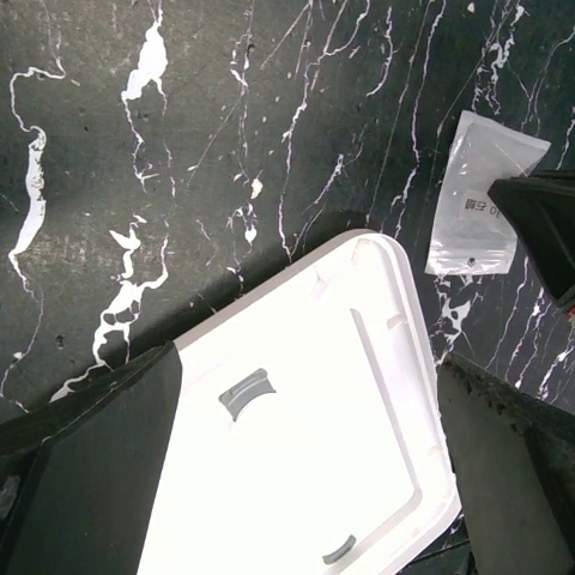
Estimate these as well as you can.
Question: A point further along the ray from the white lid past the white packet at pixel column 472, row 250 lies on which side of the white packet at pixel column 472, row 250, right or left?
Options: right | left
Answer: right

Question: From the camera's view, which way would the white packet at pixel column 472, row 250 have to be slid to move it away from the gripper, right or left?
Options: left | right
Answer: right

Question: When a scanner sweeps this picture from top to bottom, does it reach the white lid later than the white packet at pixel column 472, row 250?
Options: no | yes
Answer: yes

